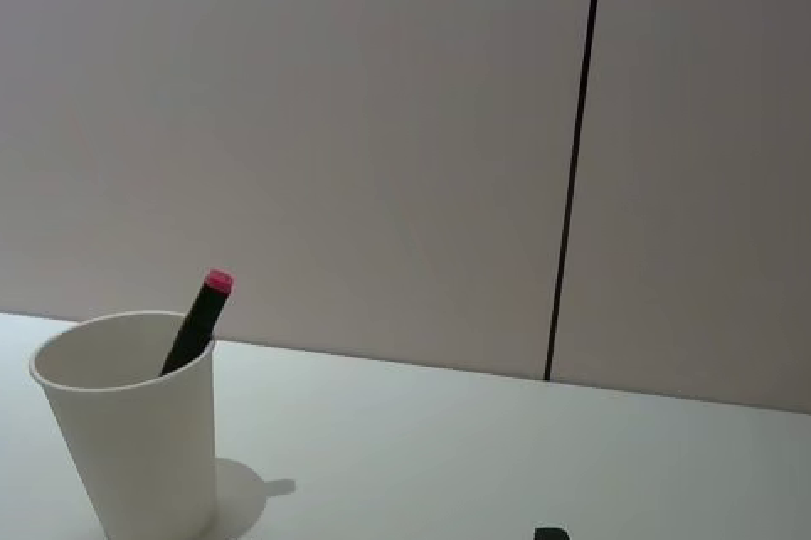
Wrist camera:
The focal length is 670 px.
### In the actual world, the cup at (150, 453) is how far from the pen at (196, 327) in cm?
6.4 centimeters.

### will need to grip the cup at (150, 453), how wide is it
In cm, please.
7.1 centimeters.

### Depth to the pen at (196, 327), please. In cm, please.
32.5 centimeters.

